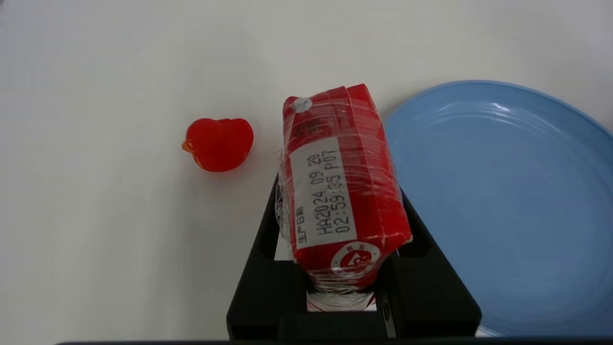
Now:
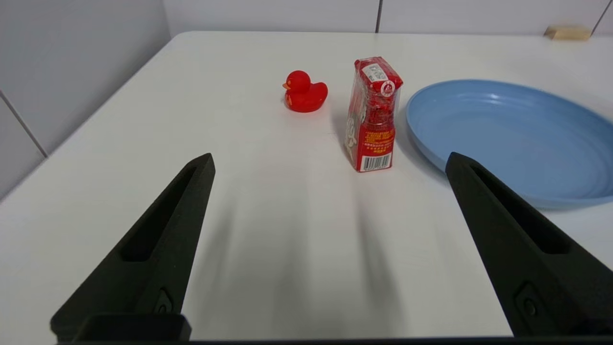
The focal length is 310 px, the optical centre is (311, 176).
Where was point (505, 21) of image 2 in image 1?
out of view
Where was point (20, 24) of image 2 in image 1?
out of view
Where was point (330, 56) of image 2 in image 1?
[246, 26]
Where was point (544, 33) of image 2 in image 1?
out of view
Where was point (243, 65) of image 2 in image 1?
[117, 68]
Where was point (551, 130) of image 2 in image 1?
[548, 154]
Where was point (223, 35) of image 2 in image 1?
out of view
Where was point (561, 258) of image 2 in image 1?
on the gripper
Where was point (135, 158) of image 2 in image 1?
out of view
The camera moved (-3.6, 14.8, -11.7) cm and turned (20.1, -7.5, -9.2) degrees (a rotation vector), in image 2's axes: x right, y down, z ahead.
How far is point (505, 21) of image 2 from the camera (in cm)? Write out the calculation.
Same point in image 1: out of view, so can't triangulate
Estimated depth ≈ 56.8 cm
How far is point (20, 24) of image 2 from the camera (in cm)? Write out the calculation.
Same point in image 1: out of view, so can't triangulate
Estimated depth ≈ 28.2 cm
